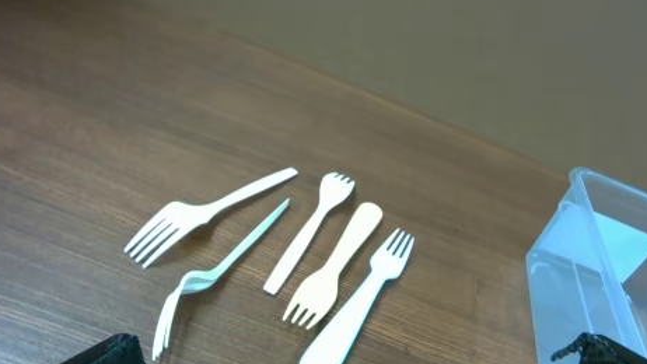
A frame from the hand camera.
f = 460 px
Out of point 105,73 and point 30,205, the one further from the camera is point 105,73.
The distance between the lens and point 151,157 is 15.3 inches.
Point 430,65 is at a depth of 23.0 inches.
Looking through the camera, point 296,88 is about 22.4 inches away.
Ranking point 14,231 and point 261,200 by depth, the farther comes out as point 261,200.
